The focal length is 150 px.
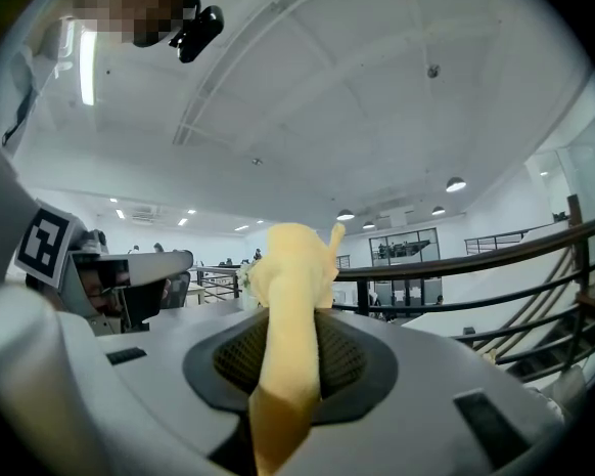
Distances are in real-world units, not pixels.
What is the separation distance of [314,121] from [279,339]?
10.795 ft

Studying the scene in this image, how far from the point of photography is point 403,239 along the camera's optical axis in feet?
17.672

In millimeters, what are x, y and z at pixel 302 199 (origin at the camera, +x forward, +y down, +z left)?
(4838, -1241, -150)

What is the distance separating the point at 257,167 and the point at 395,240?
218.69 inches

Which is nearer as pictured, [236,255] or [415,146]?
[415,146]

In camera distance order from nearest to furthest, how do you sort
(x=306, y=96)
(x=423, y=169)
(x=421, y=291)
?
1. (x=306, y=96)
2. (x=423, y=169)
3. (x=421, y=291)

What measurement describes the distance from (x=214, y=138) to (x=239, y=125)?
2.092ft

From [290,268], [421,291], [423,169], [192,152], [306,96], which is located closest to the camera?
[290,268]

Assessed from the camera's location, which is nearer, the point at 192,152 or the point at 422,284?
the point at 192,152

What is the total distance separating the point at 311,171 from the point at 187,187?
3.099 metres

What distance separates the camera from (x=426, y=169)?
3.594 metres

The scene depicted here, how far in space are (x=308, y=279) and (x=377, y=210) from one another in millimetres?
6659

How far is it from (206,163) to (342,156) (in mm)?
3178

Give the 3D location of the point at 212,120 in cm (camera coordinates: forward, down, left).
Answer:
(212.8, -210.8, 152.7)

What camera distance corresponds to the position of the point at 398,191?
500.8cm

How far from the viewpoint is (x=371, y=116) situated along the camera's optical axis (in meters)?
2.282

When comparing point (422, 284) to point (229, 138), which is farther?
point (422, 284)

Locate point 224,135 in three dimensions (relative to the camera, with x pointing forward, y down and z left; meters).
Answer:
(2.558, -2.046, 1.460)

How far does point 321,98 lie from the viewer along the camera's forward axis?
6.539 feet

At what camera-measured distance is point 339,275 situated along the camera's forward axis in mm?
886

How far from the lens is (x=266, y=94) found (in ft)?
6.076

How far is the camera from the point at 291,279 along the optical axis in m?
0.096

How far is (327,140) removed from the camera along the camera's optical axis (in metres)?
2.983
